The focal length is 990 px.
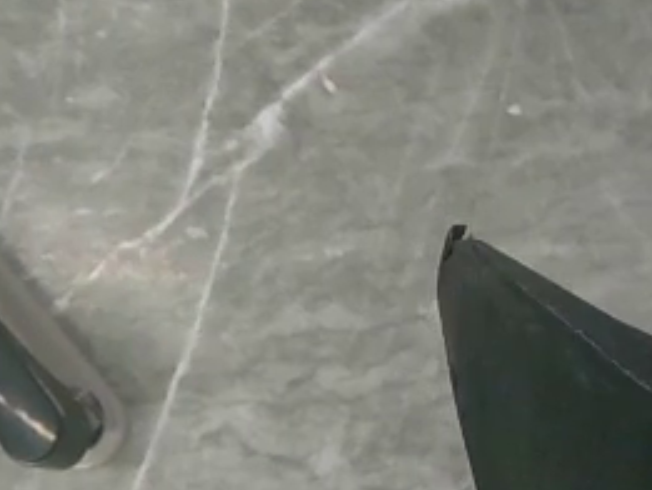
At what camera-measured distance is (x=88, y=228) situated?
1.380ft

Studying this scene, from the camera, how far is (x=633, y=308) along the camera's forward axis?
40.7 cm

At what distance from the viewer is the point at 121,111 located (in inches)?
16.67

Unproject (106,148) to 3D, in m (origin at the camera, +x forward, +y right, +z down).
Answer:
(0.423, -0.097, -0.042)

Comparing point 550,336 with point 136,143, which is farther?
point 136,143

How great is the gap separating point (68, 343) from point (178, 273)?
0.055 metres

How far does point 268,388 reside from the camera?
1.351 feet

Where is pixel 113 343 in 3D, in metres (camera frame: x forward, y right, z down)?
(0.417, -0.091, 0.042)

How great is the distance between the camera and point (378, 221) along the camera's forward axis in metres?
0.414

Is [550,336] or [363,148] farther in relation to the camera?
[363,148]

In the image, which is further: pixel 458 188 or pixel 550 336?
pixel 458 188

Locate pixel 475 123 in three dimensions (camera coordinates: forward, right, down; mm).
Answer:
(415, 61, -51)

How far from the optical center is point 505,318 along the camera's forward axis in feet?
0.410

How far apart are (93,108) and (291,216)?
0.100 metres

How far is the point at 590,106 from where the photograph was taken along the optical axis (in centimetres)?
41.3

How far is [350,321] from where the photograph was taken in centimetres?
41.2

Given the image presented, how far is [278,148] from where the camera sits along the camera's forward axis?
41.8cm

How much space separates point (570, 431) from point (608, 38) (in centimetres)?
33.8

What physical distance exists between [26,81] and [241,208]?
0.115 m

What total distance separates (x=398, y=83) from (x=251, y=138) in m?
0.066

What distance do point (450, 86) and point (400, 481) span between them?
0.527 ft
